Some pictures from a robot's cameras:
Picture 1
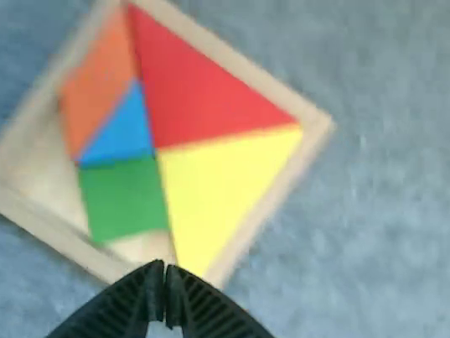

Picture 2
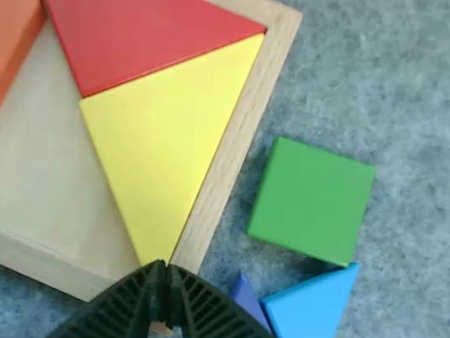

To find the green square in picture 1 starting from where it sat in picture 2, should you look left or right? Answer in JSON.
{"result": "left"}

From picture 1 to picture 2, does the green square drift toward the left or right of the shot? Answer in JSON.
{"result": "right"}

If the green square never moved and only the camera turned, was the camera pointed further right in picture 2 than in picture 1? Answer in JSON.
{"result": "no"}

